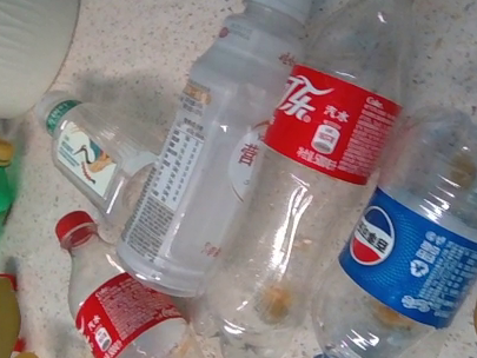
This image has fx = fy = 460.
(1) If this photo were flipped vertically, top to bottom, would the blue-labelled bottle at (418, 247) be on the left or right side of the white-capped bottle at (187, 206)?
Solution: right
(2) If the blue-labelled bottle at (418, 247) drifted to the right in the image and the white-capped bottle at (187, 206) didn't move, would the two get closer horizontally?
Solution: no
